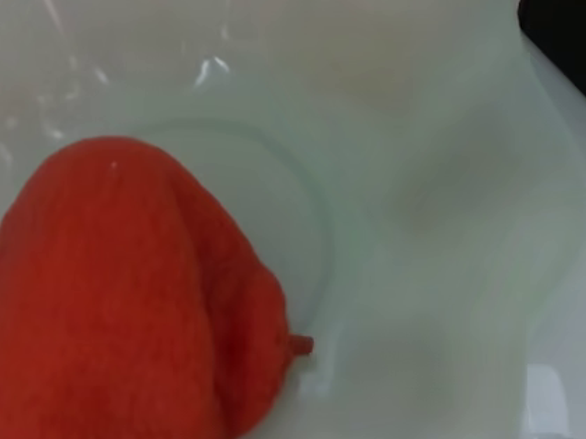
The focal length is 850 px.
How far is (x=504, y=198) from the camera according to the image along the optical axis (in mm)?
219

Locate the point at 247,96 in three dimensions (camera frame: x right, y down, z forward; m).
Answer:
(-0.015, -0.040, 0.280)

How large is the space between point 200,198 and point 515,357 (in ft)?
0.307

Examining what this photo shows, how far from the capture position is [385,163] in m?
0.259

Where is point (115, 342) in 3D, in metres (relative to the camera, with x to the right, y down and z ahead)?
(-0.038, 0.026, 0.186)

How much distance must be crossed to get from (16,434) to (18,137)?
11.6 centimetres

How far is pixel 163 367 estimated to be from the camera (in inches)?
7.50

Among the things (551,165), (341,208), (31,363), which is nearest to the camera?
(31,363)

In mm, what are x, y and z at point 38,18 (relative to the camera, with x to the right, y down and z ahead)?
(-78, -62, 266)

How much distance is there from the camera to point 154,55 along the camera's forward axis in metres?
0.281

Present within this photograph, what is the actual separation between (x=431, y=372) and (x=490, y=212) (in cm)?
4.5

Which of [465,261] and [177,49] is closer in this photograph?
[465,261]

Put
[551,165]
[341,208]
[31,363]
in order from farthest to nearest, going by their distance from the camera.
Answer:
[341,208], [551,165], [31,363]

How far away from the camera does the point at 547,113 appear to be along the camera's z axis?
0.213 m

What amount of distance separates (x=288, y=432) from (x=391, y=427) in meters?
0.033

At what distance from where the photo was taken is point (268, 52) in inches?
10.91

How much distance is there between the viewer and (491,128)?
22.6cm

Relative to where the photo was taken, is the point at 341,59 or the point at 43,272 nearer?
the point at 43,272

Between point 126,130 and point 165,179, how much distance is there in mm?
70

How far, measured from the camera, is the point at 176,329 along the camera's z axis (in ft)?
0.628

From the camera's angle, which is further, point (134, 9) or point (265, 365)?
point (134, 9)

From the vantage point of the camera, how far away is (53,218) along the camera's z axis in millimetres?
191
